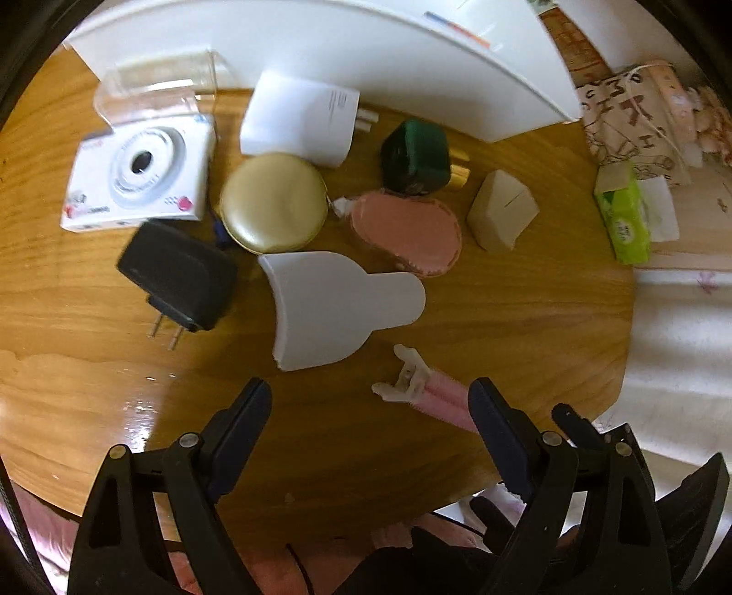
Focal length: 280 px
The distance between the lens and the white charger block located at column 297, row 119 is eleven centimetres.
The image puts the black plug adapter located at column 178, row 275 at a depth of ten centimetres.
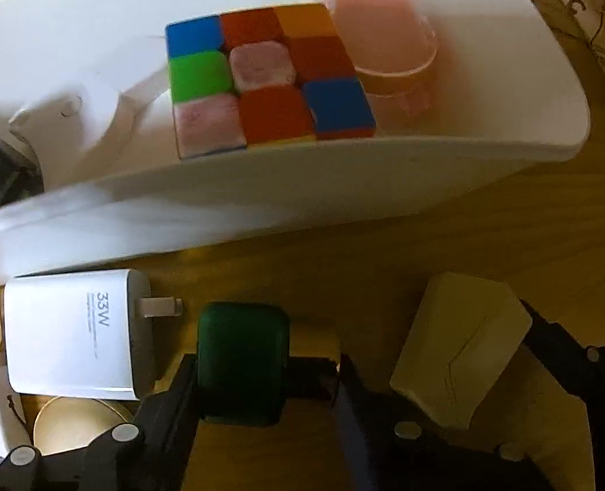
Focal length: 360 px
The distance between the lens and the colour cube located at column 262, row 77 is nine centimetres.
The image puts the wooden table located at column 465, row 257 at a depth of fifteen centimetres.
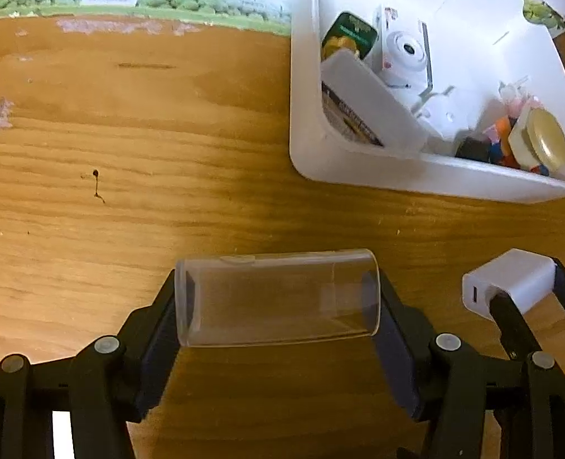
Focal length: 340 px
The distance between the lens and the spot at column 206, row 168 is twenty-three centimetres.
The image puts the spot at column 491, row 9 at a depth of twenty-nine centimetres.
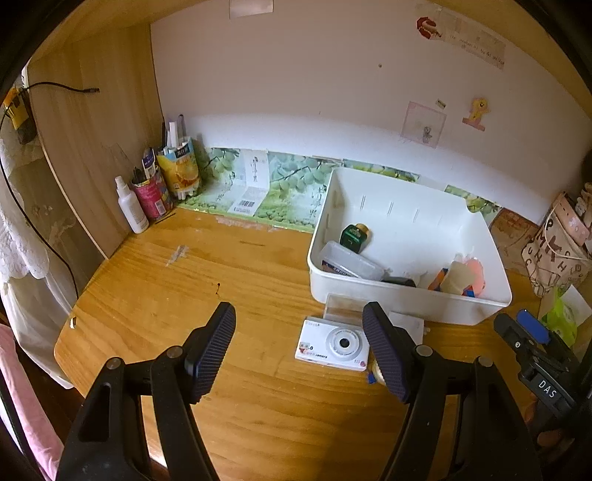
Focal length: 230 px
The distance between the lens and the spot at column 321, row 251 is thirty centimetres.
The image puts the green bottle located at column 354, row 235 at a depth of thirty-five centimetres.
